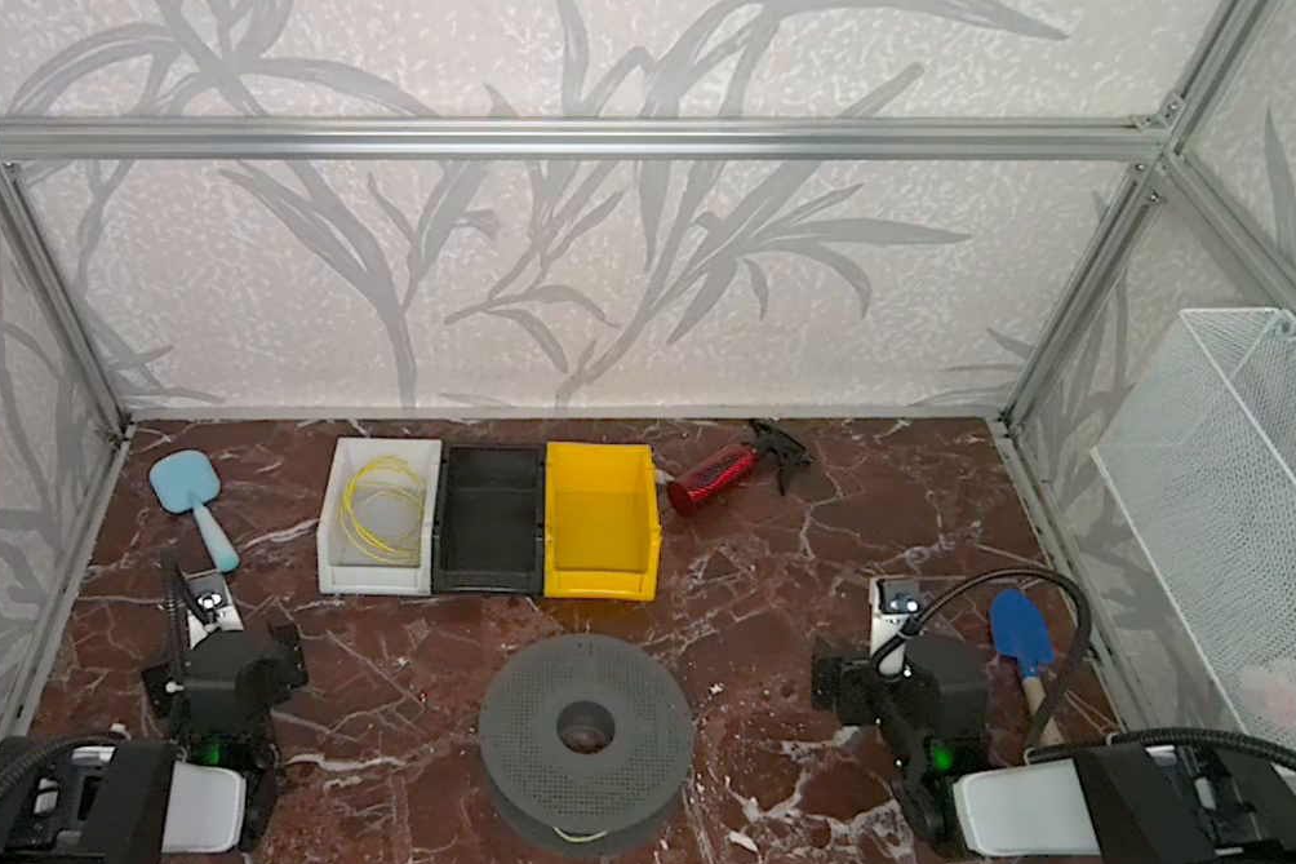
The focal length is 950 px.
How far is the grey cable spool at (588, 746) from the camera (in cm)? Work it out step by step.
Edge pixels: (588, 632), (588, 859)
Real size ≈ 21.1 cm
Apparent size = 859 - 632 = 227 px
Depth = focal length * real size / apparent size = 950 * 21.1 / 227 = 88.3 cm
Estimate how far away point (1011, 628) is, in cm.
103.5
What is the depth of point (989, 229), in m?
1.079
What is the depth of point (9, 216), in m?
1.006
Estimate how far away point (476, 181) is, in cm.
103.0
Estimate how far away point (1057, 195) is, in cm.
104.2
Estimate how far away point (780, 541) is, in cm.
111.9
